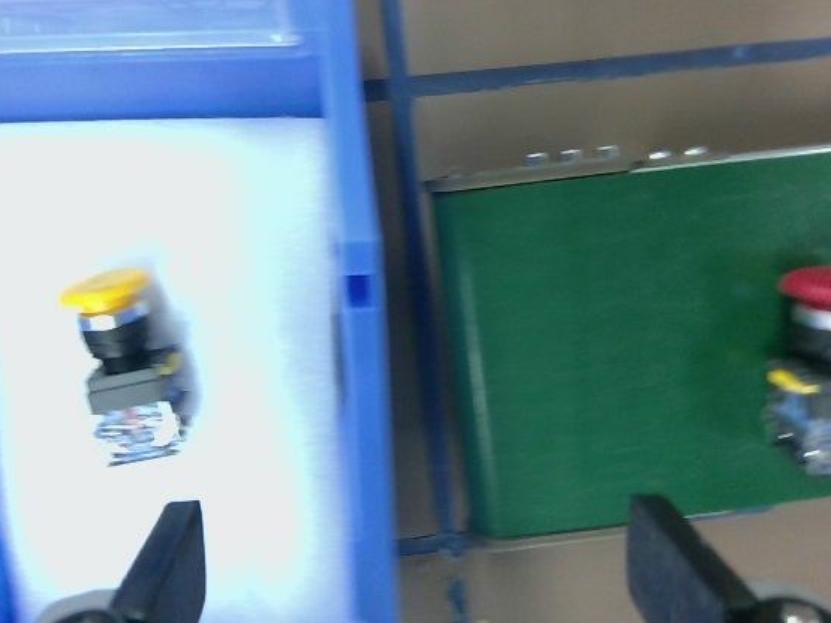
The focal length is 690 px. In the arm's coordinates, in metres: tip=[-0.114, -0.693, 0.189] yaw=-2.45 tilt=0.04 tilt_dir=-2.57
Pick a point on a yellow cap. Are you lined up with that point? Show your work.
Yellow cap: pixel (110, 292)
Spot straight below the gripper: (389, 428)
Offset right in the picture ≈ -0.107 m
Offset up in the picture ≈ 0.034 m
Picture right, in the arm's axes = (cos(yaw), sin(yaw)) = (cos(-2.45), sin(-2.45)) = (-0.770, -0.638)
Picture up, in the arm's axes = (-sin(yaw), cos(yaw)) = (0.638, -0.770)
Move = offset right × picture right + offset up × picture up = -0.107 × (-0.770, -0.638) + 0.034 × (0.638, -0.770) = (0.104, 0.042) m
Target = tip + move = (-0.114, -0.693) + (0.104, 0.042) = (-0.010, -0.651) m
Length of the move = √(0.104² + 0.042²) = 0.112 m
Lined up (within 0.02 m)? 0.112 ≥ 0.02, so no
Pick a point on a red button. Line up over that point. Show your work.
Red button: pixel (806, 285)
Spot straight below the gripper: (389, 428)
Offset right in the picture ≈ 0.168 m
Offset up in the picture ≈ 0.034 m
Picture right, in the arm's axes = (cos(yaw), sin(yaw)) = (cos(-2.45), sin(-2.45)) = (-0.770, -0.638)
Picture up, in the arm's axes = (-sin(yaw), cos(yaw)) = (0.638, -0.770)
Move = offset right × picture right + offset up × picture up = 0.168 × (-0.770, -0.638) + 0.034 × (0.638, -0.770) = (-0.108, -0.133) m
Target = tip + move = (-0.114, -0.693) + (-0.108, -0.133) = (-0.222, -0.826) m
Length of the move = √((-0.108)² + (-0.133)²) = 0.171 m
Already lined up (within 0.02 m)? 0.171 ≥ 0.02, so no
